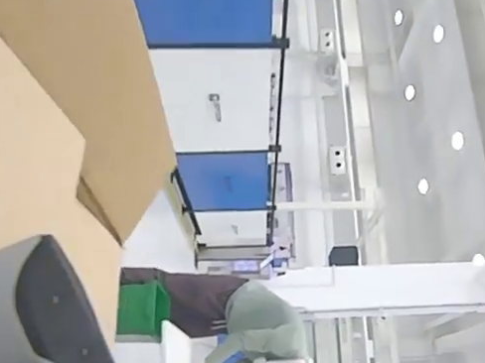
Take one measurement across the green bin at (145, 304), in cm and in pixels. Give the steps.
True span ≈ 24.9 cm
Edges: (142, 339), (146, 282)
Span in pixels = √((146 − 142)² + (339 − 282)²) = 57 px
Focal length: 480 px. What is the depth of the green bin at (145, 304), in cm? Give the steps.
Depth = focal length × true span ÷ span in pixels = 480 × 24.9 ÷ 57 = 209.7 cm
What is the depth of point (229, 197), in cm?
530.5
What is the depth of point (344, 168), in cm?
724.6
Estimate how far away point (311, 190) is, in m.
7.09
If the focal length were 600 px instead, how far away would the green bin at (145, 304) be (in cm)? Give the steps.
Depth = focal length × true span ÷ span in pixels = 600 × 24.9 ÷ 57 = 262.1 cm
